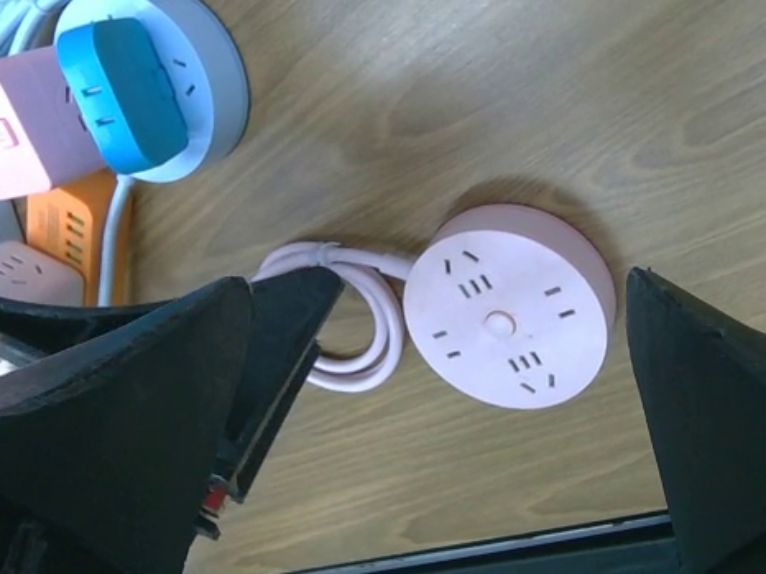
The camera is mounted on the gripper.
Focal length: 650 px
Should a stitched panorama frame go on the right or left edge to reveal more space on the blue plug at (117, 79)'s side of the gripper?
left

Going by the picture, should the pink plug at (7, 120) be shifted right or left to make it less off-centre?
right

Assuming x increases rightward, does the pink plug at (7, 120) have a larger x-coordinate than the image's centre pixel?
no

